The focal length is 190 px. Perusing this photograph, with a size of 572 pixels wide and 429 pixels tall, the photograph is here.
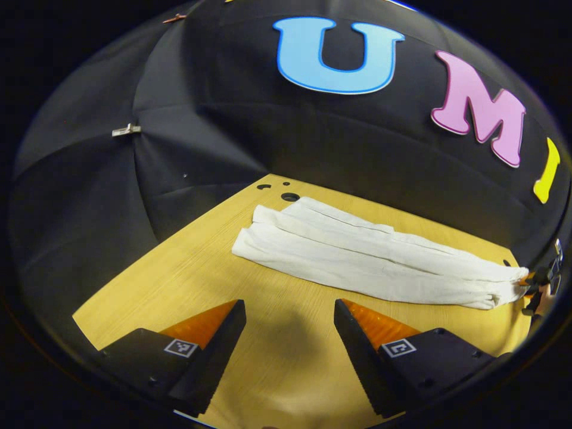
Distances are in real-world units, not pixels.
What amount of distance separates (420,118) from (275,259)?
50.3 centimetres

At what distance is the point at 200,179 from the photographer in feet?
2.164

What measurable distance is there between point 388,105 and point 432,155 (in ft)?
0.623

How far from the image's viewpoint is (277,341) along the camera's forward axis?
201 millimetres

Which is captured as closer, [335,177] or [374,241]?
[374,241]

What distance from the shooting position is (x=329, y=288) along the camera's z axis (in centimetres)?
28.9

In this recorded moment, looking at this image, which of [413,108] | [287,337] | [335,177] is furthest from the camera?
[335,177]

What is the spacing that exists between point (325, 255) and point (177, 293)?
27.9cm

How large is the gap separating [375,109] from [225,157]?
1.701 ft

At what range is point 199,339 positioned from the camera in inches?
3.04

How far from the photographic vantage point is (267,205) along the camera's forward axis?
0.511 meters

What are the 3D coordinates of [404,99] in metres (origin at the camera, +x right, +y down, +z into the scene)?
(0.280, -0.316, 0.308)

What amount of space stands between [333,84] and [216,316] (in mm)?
530

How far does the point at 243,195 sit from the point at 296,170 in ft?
0.694

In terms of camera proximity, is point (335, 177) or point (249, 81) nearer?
point (249, 81)

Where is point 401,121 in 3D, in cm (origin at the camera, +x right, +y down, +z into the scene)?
(28.5, -26.4, 35.8)

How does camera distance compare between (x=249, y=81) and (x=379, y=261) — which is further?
(x=249, y=81)

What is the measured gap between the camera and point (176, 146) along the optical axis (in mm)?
567

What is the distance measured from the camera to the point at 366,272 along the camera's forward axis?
0.317 m

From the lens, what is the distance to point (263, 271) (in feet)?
1.023

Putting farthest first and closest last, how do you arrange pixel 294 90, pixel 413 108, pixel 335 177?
pixel 335 177, pixel 294 90, pixel 413 108

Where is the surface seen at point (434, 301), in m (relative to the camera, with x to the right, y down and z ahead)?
(0.281, 0.187, 0.245)

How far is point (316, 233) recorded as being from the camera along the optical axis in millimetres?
407
